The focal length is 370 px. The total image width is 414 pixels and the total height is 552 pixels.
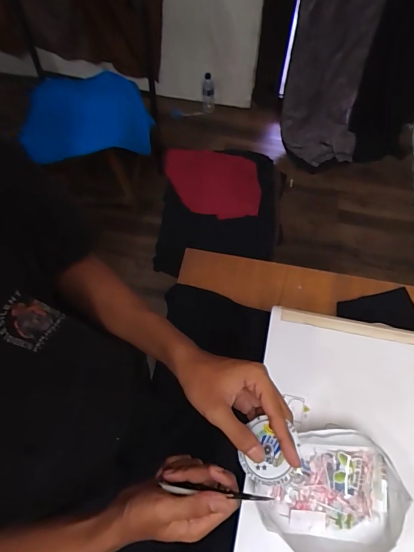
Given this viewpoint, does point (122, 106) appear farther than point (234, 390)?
Yes

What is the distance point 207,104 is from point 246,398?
1.98m

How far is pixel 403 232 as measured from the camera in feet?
5.87

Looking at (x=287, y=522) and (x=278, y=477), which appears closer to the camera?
(x=278, y=477)

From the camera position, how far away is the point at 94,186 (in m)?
1.61

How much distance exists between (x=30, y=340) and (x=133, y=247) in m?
1.41

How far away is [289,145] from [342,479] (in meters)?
1.82

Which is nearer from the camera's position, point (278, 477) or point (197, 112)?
point (278, 477)

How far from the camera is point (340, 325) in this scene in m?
0.64

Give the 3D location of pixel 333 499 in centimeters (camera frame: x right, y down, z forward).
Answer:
(18.1, 31.9, 53.1)

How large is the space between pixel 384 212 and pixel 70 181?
60.24 inches

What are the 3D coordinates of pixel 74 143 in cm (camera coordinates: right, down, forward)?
(-59.8, -59.9, 165.5)

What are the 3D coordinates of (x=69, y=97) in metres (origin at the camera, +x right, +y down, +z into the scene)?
(-0.597, -0.778, 1.594)

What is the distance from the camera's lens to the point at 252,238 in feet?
3.68

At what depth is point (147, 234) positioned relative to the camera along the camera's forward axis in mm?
1755

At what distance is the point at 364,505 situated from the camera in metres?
0.53

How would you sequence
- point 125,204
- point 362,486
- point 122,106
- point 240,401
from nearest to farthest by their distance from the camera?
point 240,401
point 362,486
point 122,106
point 125,204

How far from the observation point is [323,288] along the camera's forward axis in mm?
832

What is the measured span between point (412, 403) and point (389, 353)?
0.267 ft

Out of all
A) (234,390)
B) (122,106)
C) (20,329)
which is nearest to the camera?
(20,329)

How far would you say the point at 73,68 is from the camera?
80.69 inches

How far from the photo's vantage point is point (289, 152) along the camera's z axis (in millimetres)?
1951

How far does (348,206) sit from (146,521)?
1758mm
